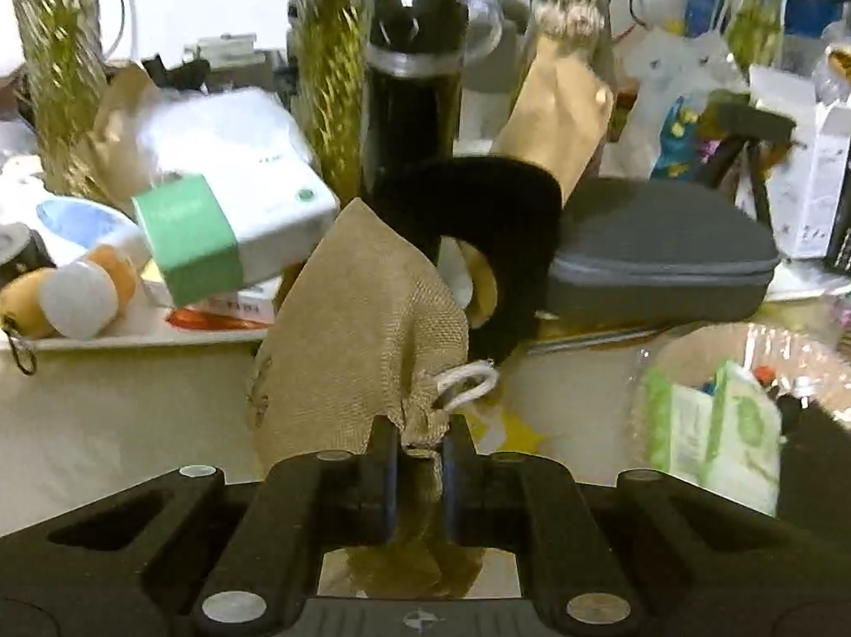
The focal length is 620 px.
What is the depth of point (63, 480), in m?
0.328
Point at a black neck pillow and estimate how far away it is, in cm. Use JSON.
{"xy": [494, 238], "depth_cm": 38.4}
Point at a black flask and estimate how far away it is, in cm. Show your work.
Position in the image: (415, 97)
Endpoints: (366, 82), (461, 92)
Span in the image = sqrt((461 - 366)^2 + (92 - 82)^2) = 96 px
Real span ≈ 6.2 cm
Distance from the camera = focal length * real span / span in the image = 620 * 6.2 / 96 = 40.0 cm
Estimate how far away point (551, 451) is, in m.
0.388
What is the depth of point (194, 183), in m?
0.443
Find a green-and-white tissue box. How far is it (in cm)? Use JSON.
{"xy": [229, 230], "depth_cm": 40.6}
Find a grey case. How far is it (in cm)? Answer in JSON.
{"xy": [659, 254], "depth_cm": 43.1}
